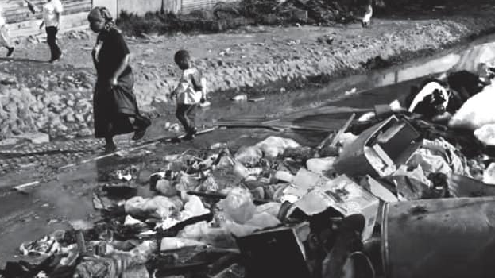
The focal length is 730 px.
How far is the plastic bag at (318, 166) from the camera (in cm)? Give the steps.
Opposite edges: (305, 163), (334, 160)
Physical size ≈ 25.4 cm
Size in the image = √((334 - 305)² + (163 - 160)²) = 29 px
Depth = focal length · physical size / size in the image = 730 · 25.4 / 29 = 639.4 cm
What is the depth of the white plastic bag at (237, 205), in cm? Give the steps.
Opposite edges: (218, 205), (256, 205)
Physical size ≈ 25.5 cm
Size in the image = 256 - 218 = 38 px
Depth = focal length · physical size / size in the image = 730 · 25.5 / 38 = 489.9 cm
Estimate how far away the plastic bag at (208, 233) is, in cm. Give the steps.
Opposite edges: (181, 231), (236, 245)
Physical size ≈ 37.6 cm
Size in the image = √((236 - 181)² + (245 - 231)²) = 57 px
Depth = focal length · physical size / size in the image = 730 · 37.6 / 57 = 481.5 cm
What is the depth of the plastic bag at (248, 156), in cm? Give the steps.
Opposite edges: (234, 155), (262, 155)
Physical size ≈ 27.5 cm
Size in the image = 262 - 234 = 28 px
Depth = focal length · physical size / size in the image = 730 · 27.5 / 28 = 717.0 cm
